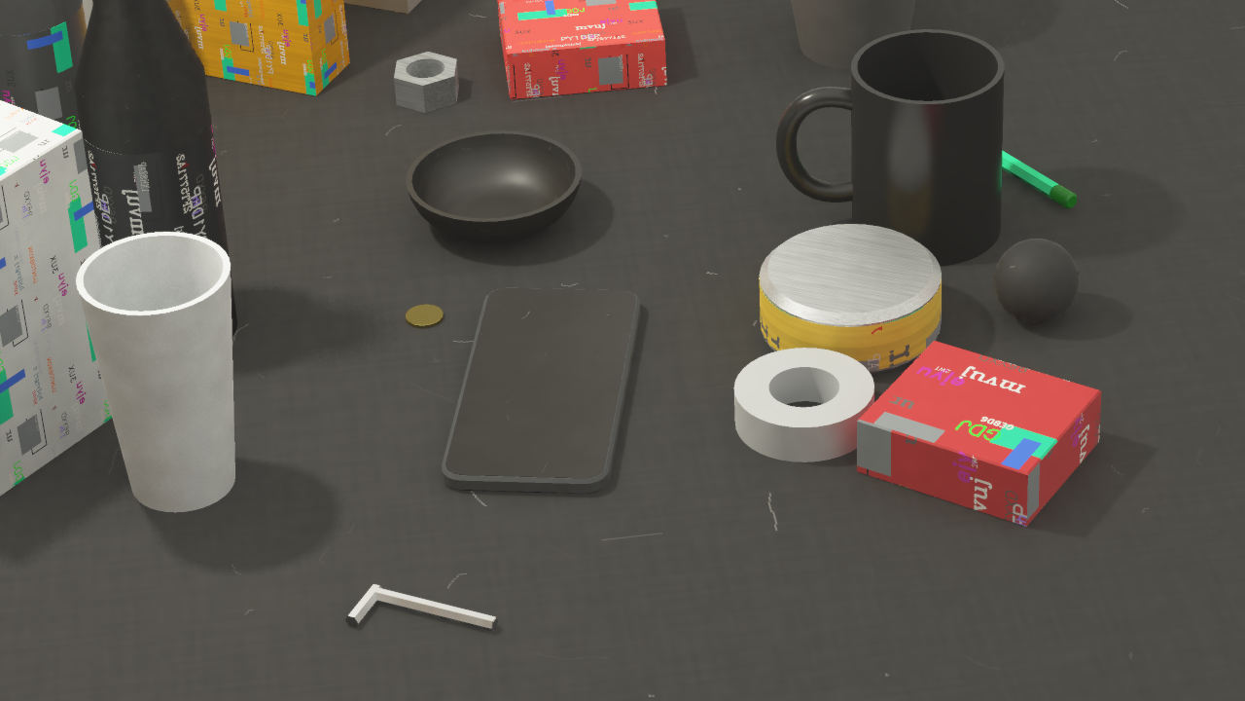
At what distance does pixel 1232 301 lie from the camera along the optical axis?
5.217 ft

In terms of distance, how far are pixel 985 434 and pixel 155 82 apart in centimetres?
40.3

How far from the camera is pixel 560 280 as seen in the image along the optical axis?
1.631 meters

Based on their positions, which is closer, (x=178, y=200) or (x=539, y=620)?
(x=539, y=620)

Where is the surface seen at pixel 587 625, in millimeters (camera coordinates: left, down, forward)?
(15, 115, 1409)

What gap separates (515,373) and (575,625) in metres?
0.180

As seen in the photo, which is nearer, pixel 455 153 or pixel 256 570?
pixel 256 570

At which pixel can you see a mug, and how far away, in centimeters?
(916, 140), 158.8 centimeters

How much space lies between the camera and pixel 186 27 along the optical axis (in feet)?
5.919

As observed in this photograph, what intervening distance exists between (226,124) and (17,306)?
32.0cm

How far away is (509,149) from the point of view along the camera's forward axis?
170.0cm

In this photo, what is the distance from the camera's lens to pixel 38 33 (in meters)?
1.624

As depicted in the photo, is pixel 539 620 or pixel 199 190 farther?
pixel 199 190

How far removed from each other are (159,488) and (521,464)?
16.1 cm

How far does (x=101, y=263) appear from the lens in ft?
4.794

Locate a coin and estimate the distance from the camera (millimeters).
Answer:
(424, 316), 1606 millimeters

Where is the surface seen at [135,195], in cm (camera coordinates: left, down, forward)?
(22.3, -7.1, 153.4)

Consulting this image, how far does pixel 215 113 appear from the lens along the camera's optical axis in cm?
178.3

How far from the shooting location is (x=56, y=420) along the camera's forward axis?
4.982ft
